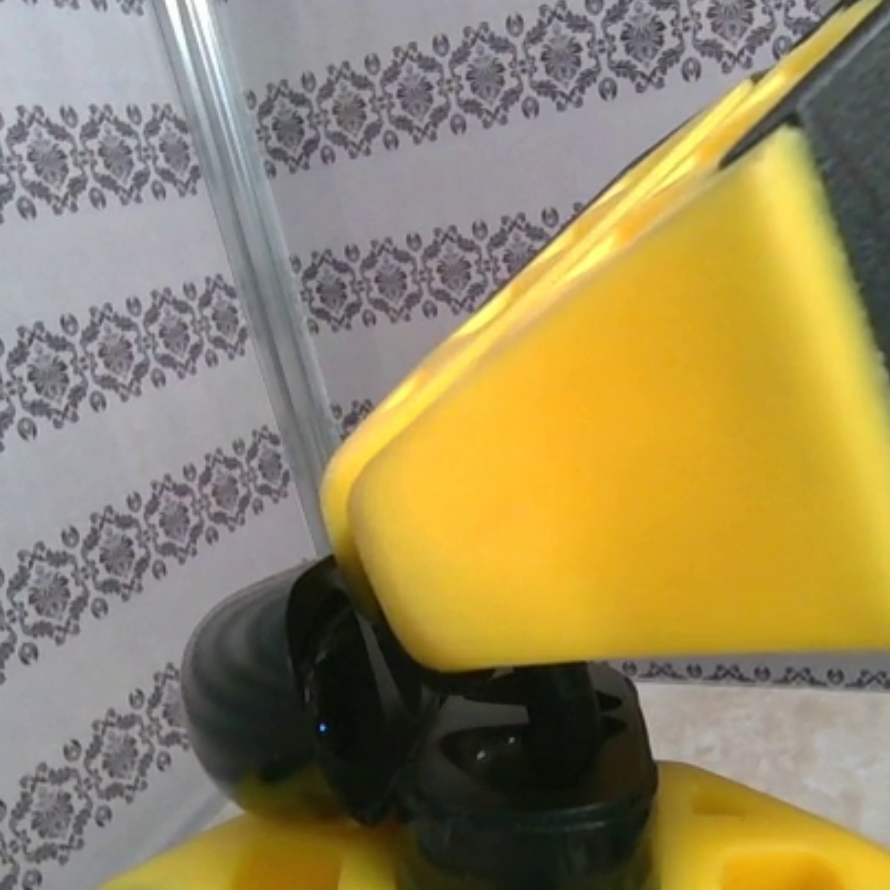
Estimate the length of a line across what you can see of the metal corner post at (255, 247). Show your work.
Physical span ≈ 4.8 cm
Endpoints: (229, 255), (284, 240)
Apparent span = √((284 − 229)² + (255 − 240)²) = 57 px
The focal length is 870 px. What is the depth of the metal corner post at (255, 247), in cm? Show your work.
Depth = focal length × physical span ÷ apparent span = 870 × 4.8 ÷ 57 = 73.3 cm
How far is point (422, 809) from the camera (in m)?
0.06
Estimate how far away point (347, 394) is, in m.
0.79
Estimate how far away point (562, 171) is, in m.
0.64
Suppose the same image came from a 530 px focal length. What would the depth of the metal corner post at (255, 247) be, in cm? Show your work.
Depth = focal length × physical span ÷ apparent span = 530 × 4.8 ÷ 57 = 44.6 cm
